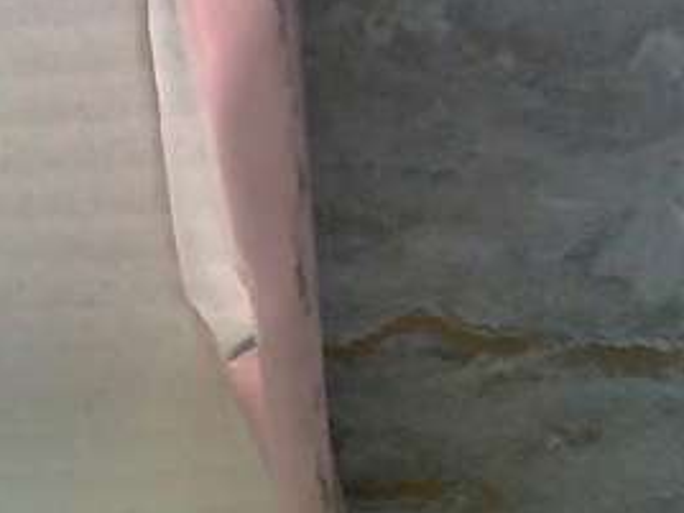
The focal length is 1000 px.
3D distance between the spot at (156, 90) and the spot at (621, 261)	0.046 meters.
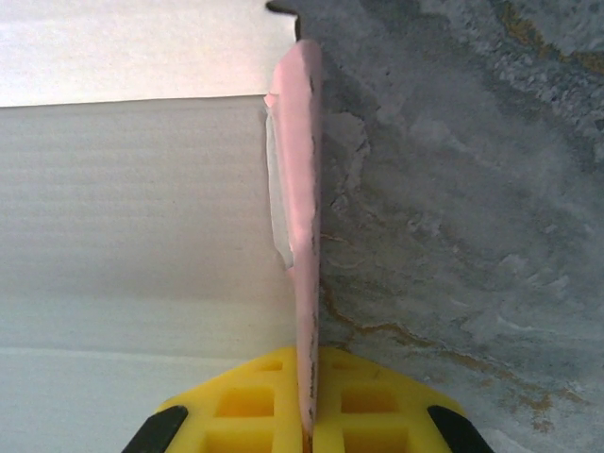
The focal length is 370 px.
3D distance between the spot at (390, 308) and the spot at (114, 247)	0.075 meters.
